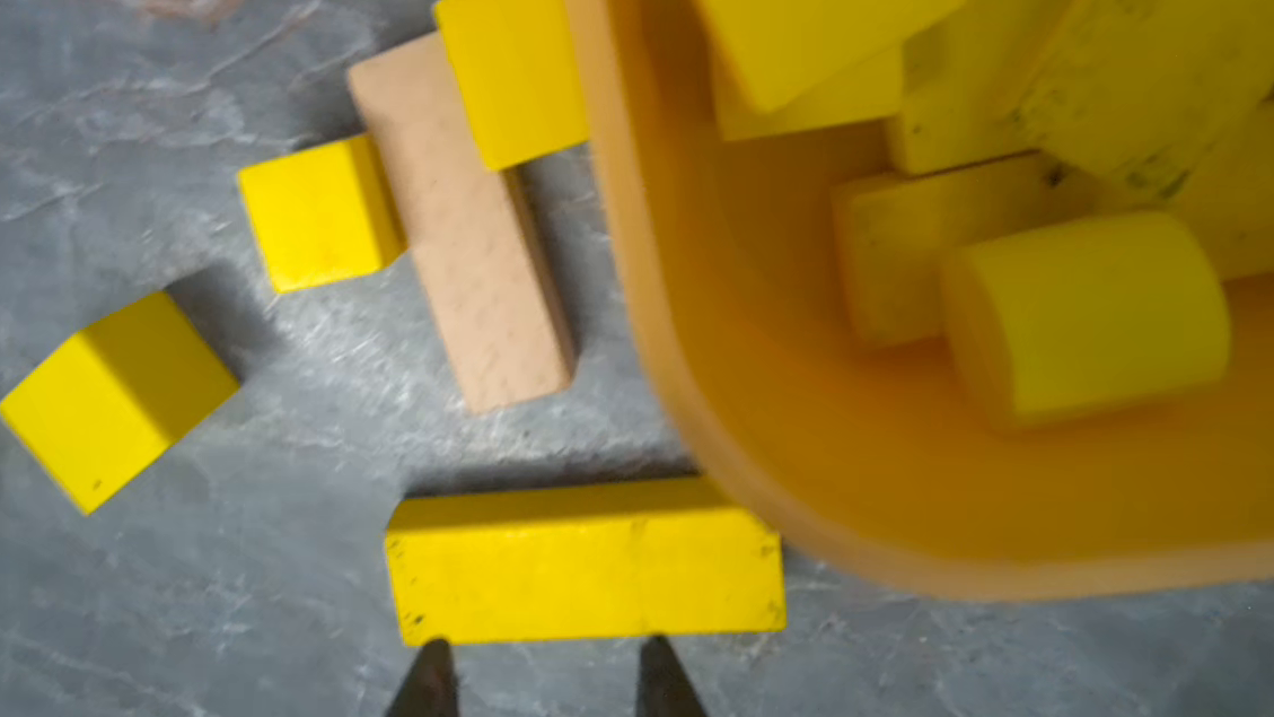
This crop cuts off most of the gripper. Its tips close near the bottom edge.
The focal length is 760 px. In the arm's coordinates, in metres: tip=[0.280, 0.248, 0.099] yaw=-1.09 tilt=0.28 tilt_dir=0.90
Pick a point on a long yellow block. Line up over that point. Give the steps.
Long yellow block: at (580, 576)
Spot straight below the gripper: (587, 405)
Gap right in the picture ≈ -0.001 m
Gap up in the picture ≈ -0.034 m
Picture right, in the arm's axes = (cos(yaw), sin(yaw)) = (cos(-1.09), sin(-1.09)) = (0.462, -0.887)
Picture up, in the arm's axes = (-sin(yaw), cos(yaw)) = (0.887, 0.462)
Move = gap right × picture right + gap up × picture up = -0.001 × (0.462, -0.887) + (-0.034) × (0.887, 0.462) = (-0.031, -0.015) m
Goal = tip + move = (0.280, 0.248) + (-0.031, -0.015) = (0.249, 0.233) m
Distance to move = √((-0.031)² + (-0.015)²) = 0.034 m
Lined up to begin with (within 0.02 m)? 0.034 ≥ 0.02, so no
